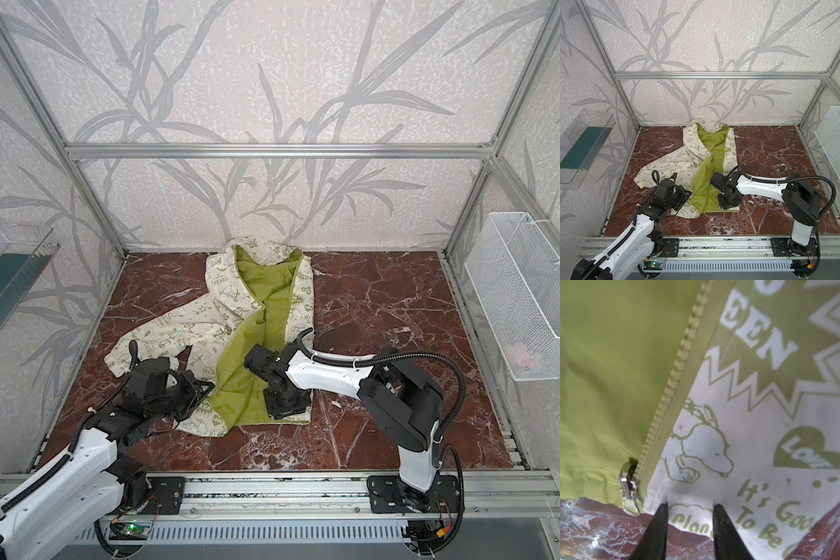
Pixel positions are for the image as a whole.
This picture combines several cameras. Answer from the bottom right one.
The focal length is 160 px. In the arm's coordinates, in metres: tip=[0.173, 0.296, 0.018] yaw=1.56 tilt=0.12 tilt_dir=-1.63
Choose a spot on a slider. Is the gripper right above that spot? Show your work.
Slider: pixel (629, 490)
Spot straight below the gripper: (687, 507)
Gap right in the picture ≈ -0.033 m
Gap up in the picture ≈ 0.013 m
Picture right, in the arm's axes = (cos(yaw), sin(yaw)) = (cos(1.56), sin(1.56)) = (0.011, 1.000)
Picture up, in the arm's axes = (-sin(yaw), cos(yaw)) = (-1.000, 0.011)
Move = gap right * picture right + gap up * picture up = -0.033 * (0.011, 1.000) + 0.013 * (-1.000, 0.011) = (-0.013, -0.033) m
Target = tip + move = (0.173, 0.296) + (-0.013, -0.033) = (0.160, 0.263) m
Distance to move = sqrt((-0.013)^2 + (-0.033)^2) = 0.035 m
Lined up (within 0.02 m)? 0.035 >= 0.02, so no
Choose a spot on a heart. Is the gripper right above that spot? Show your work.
Heart: pixel (810, 453)
Spot straight below the gripper: (687, 507)
Gap right in the picture ≈ 0.060 m
Gap up in the picture ≈ 0.040 m
Picture right, in the arm's axes = (cos(yaw), sin(yaw)) = (cos(1.56), sin(1.56)) = (0.011, 1.000)
Picture up, in the arm's axes = (-sin(yaw), cos(yaw)) = (-1.000, 0.011)
Move = gap right * picture right + gap up * picture up = 0.060 * (0.011, 1.000) + 0.040 * (-1.000, 0.011) = (-0.039, 0.060) m
Target = tip + move = (0.173, 0.296) + (-0.039, 0.060) = (0.134, 0.356) m
Distance to move = sqrt((-0.039)^2 + 0.060^2) = 0.072 m
Lined up (within 0.02 m)? 0.072 >= 0.02, so no
